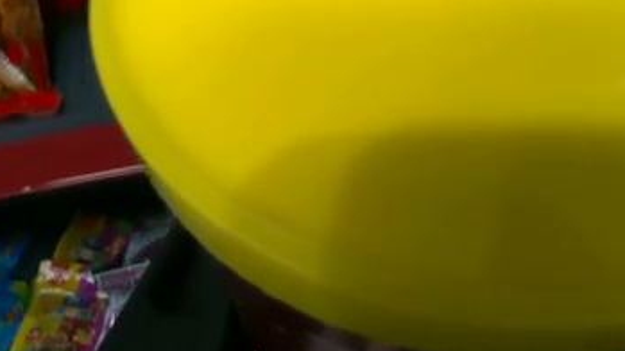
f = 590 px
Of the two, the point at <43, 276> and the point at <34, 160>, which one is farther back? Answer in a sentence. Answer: The point at <43, 276> is deeper.
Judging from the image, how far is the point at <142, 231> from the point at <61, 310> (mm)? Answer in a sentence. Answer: The distance is about 150 millimeters.
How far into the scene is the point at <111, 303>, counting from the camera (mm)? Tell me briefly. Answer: 783 millimeters, roughly.
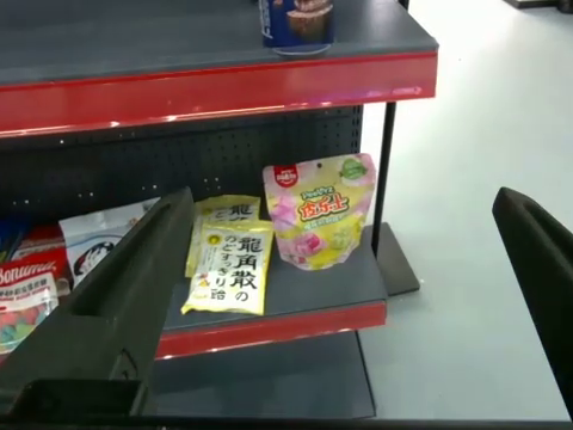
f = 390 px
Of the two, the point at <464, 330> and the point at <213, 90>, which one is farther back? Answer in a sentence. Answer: The point at <464, 330> is deeper.
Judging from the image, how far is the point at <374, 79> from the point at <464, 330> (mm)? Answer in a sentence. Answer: The distance is about 1068 millimeters.
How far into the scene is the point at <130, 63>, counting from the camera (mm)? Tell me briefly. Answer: 341 millimeters, roughly.
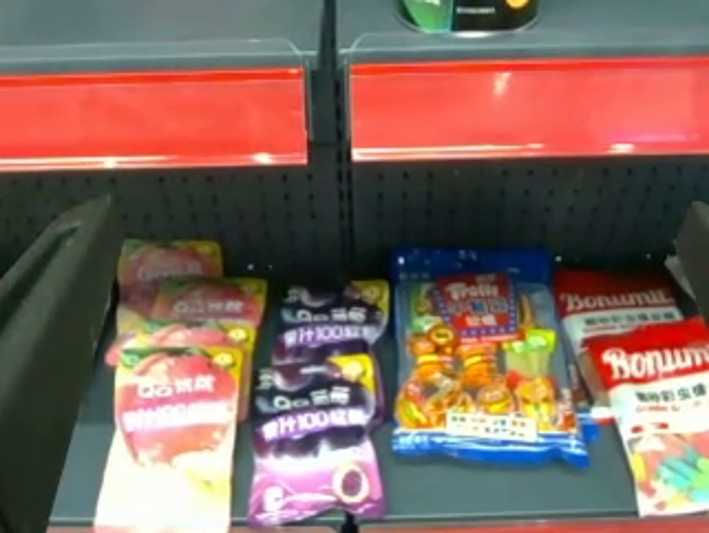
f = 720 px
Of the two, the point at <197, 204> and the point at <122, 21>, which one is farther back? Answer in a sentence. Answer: The point at <197, 204> is deeper.
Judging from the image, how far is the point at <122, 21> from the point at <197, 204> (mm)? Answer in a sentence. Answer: The distance is about 405 millimeters.
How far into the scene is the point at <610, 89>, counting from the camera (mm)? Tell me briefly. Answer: 288 millimeters, roughly.
